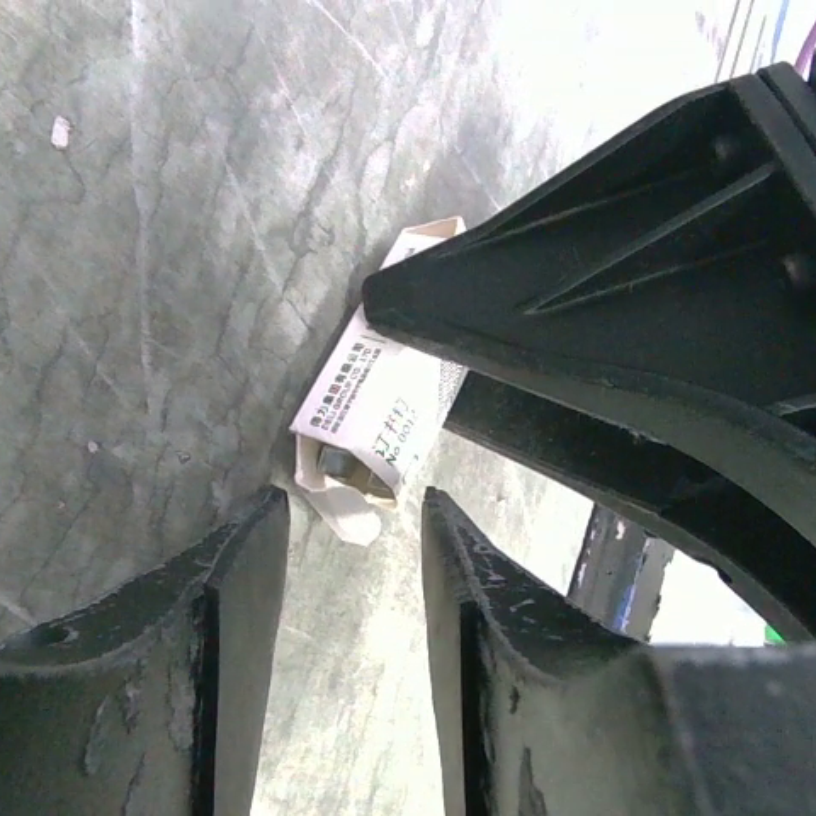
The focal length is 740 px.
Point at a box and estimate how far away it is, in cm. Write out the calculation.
Pixel: (369, 417)
Edge pixels: (308, 397), (418, 462)
Apparent span = sqrt((418 - 308)^2 + (462 - 397)^2) = 128 px
Physical span ≈ 2.7 cm
Distance = focal length * physical span / apparent span = 740 * 2.7 / 128 = 15.6 cm
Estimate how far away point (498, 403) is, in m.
0.170
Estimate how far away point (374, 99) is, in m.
0.163
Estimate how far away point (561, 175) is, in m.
0.139
